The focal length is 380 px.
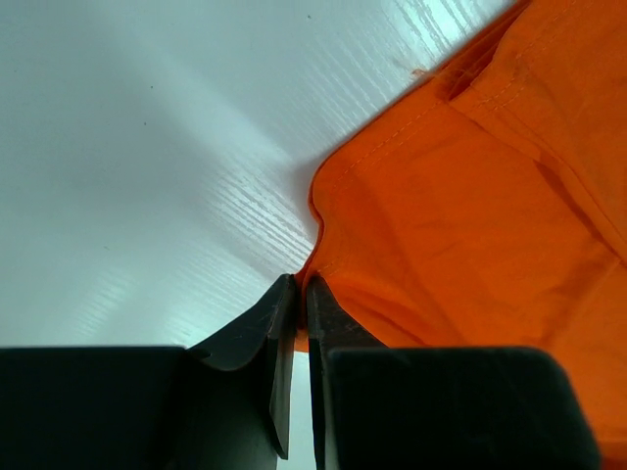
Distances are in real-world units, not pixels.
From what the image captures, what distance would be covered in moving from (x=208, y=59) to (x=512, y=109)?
13.0 cm

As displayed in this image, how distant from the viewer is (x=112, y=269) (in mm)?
207

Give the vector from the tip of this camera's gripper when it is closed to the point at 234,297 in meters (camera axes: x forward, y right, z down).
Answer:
(0.078, -0.042, 0.017)

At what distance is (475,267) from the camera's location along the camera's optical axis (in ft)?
0.75

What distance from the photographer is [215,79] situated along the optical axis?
159mm

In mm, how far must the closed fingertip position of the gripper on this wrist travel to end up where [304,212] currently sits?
58

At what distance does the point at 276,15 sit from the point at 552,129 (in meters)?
0.13

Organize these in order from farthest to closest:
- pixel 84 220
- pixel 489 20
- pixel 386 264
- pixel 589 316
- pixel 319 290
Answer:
pixel 589 316
pixel 386 264
pixel 84 220
pixel 489 20
pixel 319 290

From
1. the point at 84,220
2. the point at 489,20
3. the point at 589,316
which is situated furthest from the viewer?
the point at 589,316

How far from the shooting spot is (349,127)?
0.18 metres

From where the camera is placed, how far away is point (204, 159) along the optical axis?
178 millimetres

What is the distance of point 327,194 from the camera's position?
192 millimetres

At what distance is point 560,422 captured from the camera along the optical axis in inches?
1.17

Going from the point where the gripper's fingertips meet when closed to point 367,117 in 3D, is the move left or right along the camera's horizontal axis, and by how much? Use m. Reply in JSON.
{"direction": "right", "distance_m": 0.029}

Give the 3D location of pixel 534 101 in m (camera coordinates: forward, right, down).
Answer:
(0.162, 0.093, -0.060)

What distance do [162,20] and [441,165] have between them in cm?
13.7

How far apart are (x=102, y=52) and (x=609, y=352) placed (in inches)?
14.79

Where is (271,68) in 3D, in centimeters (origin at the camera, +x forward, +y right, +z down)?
(15.9, -1.8, -7.2)

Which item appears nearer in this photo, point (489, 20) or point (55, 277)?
point (489, 20)

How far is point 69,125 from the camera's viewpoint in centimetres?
16.4

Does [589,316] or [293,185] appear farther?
[589,316]

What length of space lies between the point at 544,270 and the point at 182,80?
0.743ft

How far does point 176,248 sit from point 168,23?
107 millimetres

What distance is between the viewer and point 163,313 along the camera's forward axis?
0.751 feet

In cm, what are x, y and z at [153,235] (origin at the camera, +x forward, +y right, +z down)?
(19.8, -8.5, -0.3)

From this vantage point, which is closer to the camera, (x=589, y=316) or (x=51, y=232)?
(x=51, y=232)

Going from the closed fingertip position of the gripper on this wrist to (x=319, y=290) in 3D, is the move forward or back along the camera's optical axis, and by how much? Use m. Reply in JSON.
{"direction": "back", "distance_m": 0.027}
